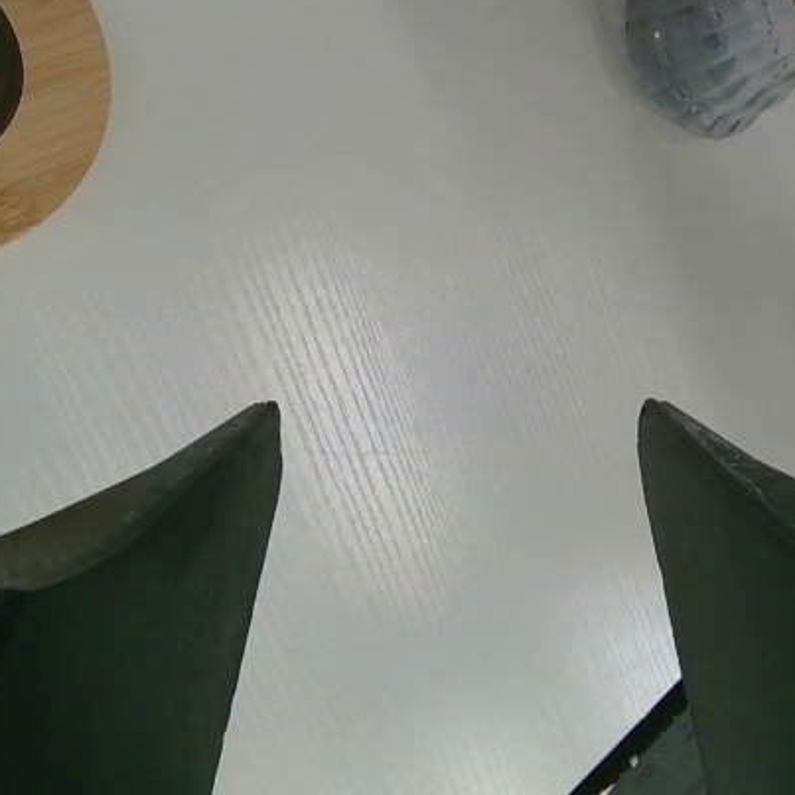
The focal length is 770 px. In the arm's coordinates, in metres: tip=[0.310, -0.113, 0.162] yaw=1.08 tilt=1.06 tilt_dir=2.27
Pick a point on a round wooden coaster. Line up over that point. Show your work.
Round wooden coaster: pixel (16, 105)
Going straight down, the gripper lands at: (227, 400)
Error right in the picture ~ -0.070 m
Error up in the picture ~ 0.091 m
Picture right, in the arm's axes = (cos(yaw), sin(yaw)) = (cos(1.08), sin(1.08)) = (0.471, 0.882)
Picture up, in the arm's axes = (-sin(yaw), cos(yaw)) = (-0.882, 0.471)
Move = error right * picture right + error up * picture up = -0.070 * (0.471, 0.882) + 0.091 * (-0.882, 0.471) = (-0.113, -0.019) m
Goal = tip + move = (0.310, -0.113) + (-0.113, -0.019) = (0.197, -0.132) m
Distance to move = sqrt((-0.113)**2 + (-0.019)**2) = 0.115 m
Lined up before moving (within 0.02 m)? 0.115 >= 0.02, so no
